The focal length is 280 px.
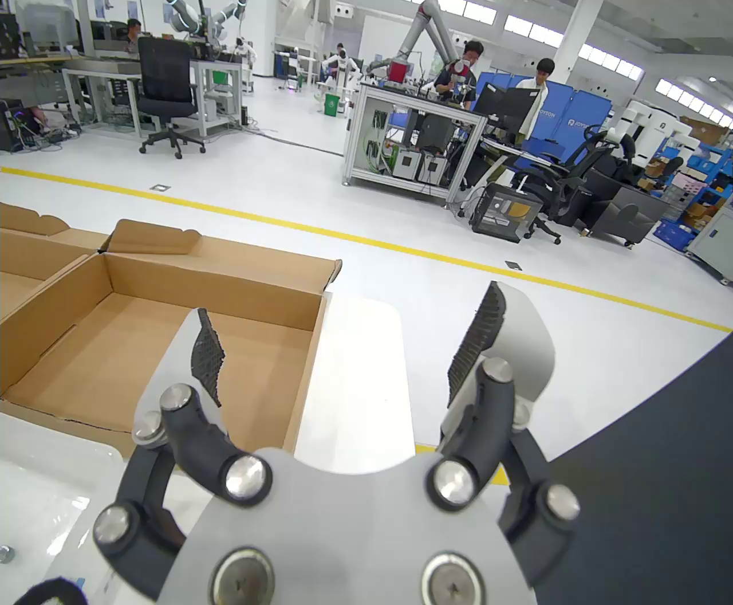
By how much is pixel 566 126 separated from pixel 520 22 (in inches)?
104.13

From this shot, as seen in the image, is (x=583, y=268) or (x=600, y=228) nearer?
(x=583, y=268)

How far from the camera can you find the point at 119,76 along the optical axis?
2.531m

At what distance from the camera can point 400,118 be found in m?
2.972

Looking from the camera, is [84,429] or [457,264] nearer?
[84,429]

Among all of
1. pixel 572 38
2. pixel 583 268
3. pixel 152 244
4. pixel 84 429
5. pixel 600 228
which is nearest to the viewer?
pixel 84 429

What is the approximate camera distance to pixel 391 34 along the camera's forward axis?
5334 millimetres

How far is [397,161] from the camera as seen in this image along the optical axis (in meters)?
2.793

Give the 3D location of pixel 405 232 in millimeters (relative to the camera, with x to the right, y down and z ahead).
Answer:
(444, -507, 2372)

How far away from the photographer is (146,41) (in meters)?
2.360

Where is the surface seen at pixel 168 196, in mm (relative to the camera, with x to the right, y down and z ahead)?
(-1427, -730, 2107)

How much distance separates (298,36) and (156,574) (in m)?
8.052

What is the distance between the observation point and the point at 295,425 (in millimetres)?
235

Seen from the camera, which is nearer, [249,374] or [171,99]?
[249,374]

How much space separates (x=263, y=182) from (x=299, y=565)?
2901 mm

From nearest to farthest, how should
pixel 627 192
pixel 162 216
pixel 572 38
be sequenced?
1. pixel 162 216
2. pixel 627 192
3. pixel 572 38

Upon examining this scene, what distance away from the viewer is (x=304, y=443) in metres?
0.289

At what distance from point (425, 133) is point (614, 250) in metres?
2.690

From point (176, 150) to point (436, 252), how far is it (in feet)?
9.458

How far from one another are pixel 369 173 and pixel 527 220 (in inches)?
66.41

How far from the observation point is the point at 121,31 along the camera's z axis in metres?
3.340

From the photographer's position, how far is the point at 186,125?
3.073 metres

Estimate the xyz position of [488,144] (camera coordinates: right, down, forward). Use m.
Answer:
(1.271, -1.379, 2.500)
